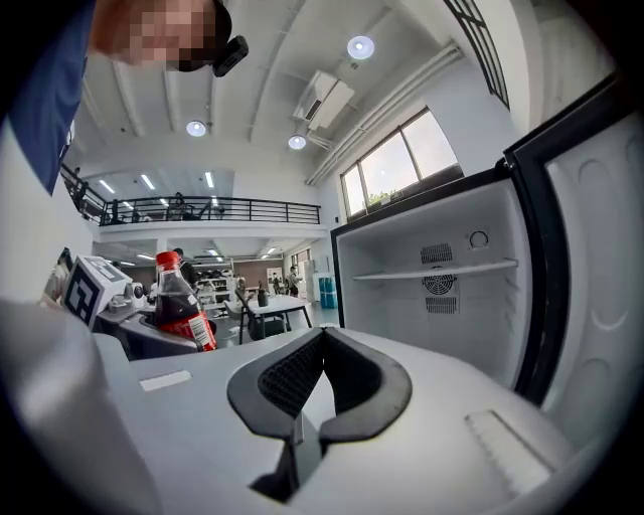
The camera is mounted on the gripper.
Query: So which is further, pixel (274, 155) or pixel (354, 148)?
A) pixel (354, 148) B) pixel (274, 155)
Result: B)
Query: How far off is pixel (316, 132) from whoever took this picture?
A) 7.86m B) 3.90m
Result: B)
Query: Verify: pixel (388, 207) has smaller depth from the camera than pixel (327, 190).
A) Yes B) No
Result: A)
Query: What's the distance from my viewpoint to pixel (268, 167)?
A) 2.74m B) 4.63m C) 7.83m D) 13.24m
Result: B)
Query: What's the distance from my viewpoint to pixel (191, 203)?
A) 2.35m B) 3.57m
Result: B)
Query: Could you work out the distance between pixel (354, 148) and pixel (274, 155)?
A) 2.78m B) 4.29m
Result: A)
